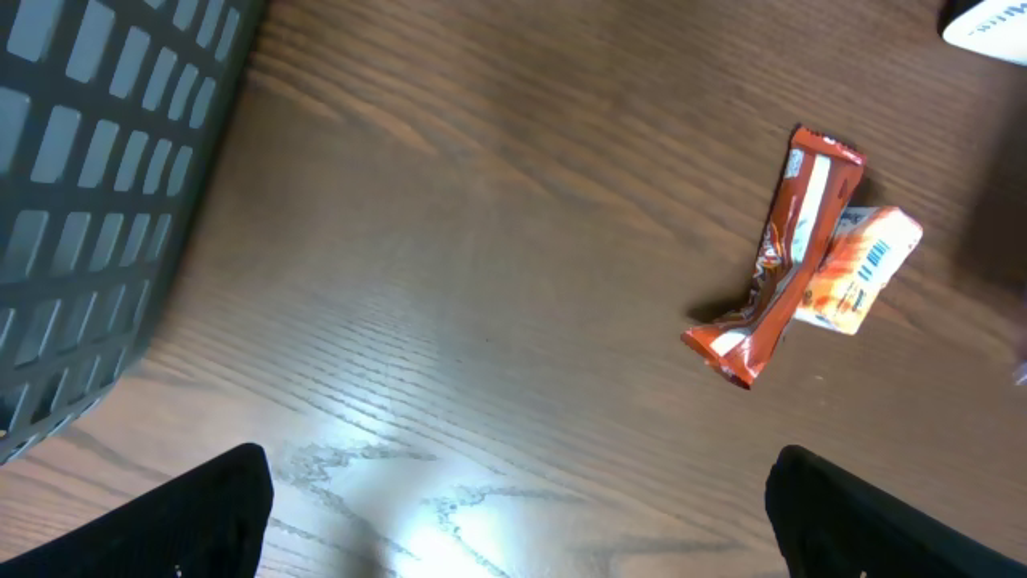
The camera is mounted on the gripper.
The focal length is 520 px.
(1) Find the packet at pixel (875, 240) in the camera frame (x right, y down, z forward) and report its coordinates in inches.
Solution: 8.1, -1.1, 11.6
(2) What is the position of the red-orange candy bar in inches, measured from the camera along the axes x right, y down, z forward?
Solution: 5.2, 1.2, 12.3
